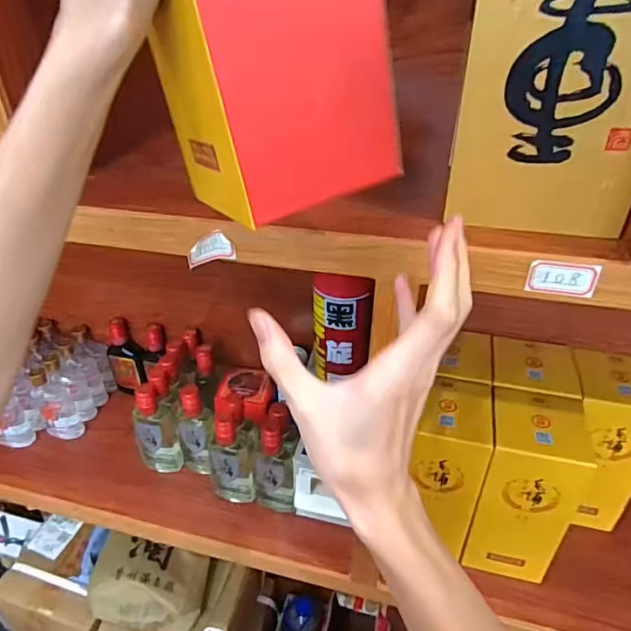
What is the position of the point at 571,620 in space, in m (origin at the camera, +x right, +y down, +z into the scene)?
(0.307, 0.369, 0.637)

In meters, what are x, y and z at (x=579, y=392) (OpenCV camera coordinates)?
(0.306, 0.091, 0.620)

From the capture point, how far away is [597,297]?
1.215 ft

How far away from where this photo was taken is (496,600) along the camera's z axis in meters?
0.667

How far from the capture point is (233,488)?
2.392ft

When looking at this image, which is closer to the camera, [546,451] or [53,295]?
[546,451]

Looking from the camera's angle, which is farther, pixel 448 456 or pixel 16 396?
pixel 16 396

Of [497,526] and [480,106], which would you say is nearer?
[480,106]

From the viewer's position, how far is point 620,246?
37.1cm

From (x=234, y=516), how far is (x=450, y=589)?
0.481 m

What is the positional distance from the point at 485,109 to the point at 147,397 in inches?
22.27

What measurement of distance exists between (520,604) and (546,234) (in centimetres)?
51.0

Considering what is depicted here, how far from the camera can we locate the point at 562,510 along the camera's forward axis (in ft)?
1.944

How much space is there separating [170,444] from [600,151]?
0.647 m

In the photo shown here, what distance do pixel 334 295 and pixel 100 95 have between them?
32.0 cm

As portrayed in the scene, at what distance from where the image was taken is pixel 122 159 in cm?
49.6

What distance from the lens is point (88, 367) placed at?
2.818 ft

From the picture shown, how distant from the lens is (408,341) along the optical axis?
0.275 m

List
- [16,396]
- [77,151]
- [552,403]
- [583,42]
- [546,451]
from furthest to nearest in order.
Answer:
[16,396] → [552,403] → [546,451] → [583,42] → [77,151]

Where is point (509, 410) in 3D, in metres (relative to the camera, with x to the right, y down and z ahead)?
(0.217, 0.108, 0.595)

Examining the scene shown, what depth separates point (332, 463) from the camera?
296 millimetres

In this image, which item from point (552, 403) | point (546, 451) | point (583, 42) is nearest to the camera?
point (583, 42)

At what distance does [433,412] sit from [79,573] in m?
0.781
